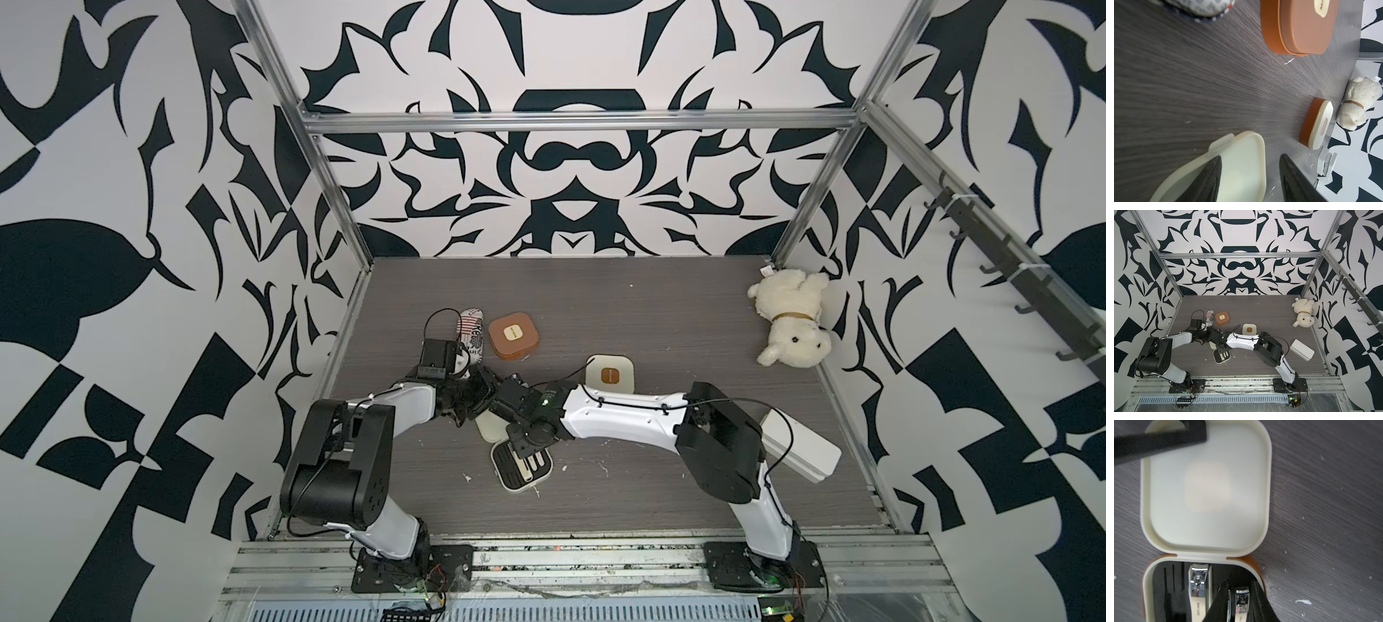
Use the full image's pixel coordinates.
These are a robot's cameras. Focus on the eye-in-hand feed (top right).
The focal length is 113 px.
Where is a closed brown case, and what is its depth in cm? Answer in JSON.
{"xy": [1301, 25], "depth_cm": 9.0}
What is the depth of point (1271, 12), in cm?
8.5
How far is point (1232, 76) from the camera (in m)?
0.09
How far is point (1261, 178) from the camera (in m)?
0.15
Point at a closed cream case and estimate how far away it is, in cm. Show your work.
Location: (1317, 123)
Opposite edges: (1308, 147), (1324, 99)
Apparent span = √((1324 − 1308)² + (147 − 99)²) = 51 px
Real span ≈ 10.1 cm
Depth = focal length × real span / apparent span = 113 × 10.1 / 51 = 22.4 cm
